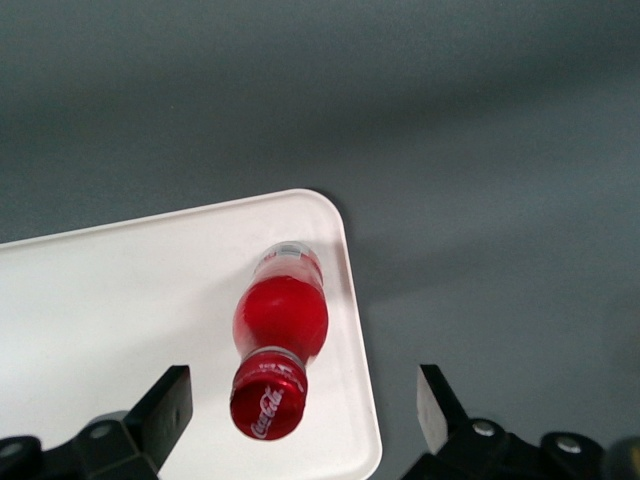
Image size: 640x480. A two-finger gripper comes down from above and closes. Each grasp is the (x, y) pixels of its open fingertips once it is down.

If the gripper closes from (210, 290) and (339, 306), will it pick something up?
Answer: No

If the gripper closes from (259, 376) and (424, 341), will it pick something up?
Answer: No

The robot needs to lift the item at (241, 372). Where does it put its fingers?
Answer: [[213, 364], [330, 373]]

